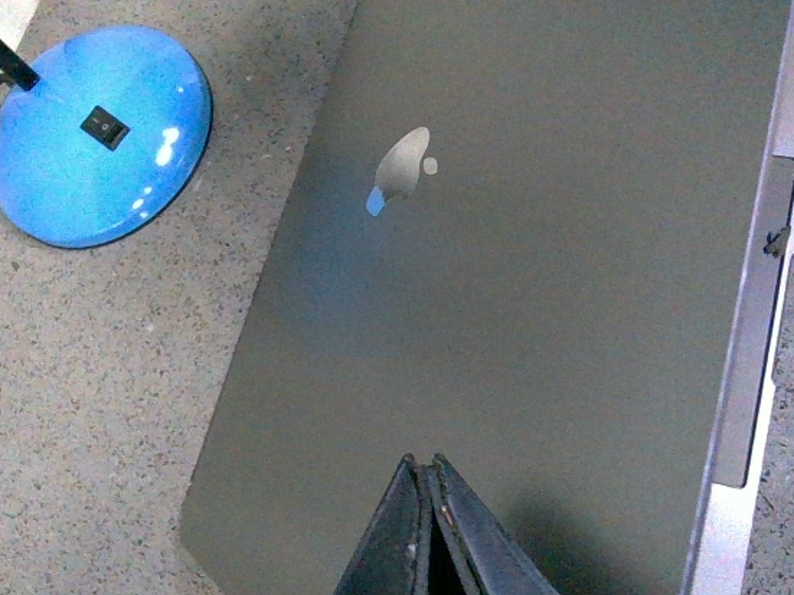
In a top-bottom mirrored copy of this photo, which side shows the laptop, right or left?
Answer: Right.
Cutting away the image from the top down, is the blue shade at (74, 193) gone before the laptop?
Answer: Yes.
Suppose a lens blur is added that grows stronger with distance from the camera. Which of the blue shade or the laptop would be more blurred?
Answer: The blue shade.
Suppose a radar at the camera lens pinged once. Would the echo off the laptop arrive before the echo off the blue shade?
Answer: Yes.
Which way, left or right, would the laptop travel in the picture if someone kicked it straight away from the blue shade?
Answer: Right.
